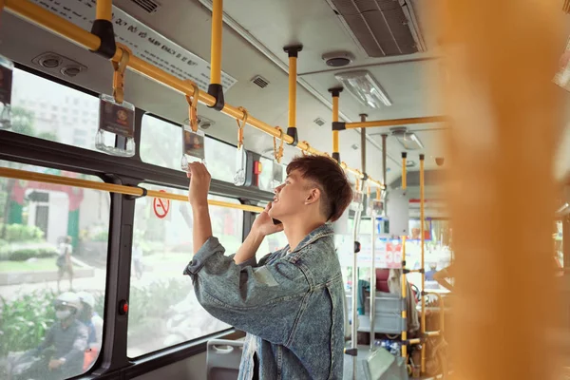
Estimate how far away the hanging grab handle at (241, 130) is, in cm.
208.9
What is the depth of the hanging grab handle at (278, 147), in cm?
262.7
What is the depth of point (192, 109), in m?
1.712
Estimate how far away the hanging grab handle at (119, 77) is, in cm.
141.8
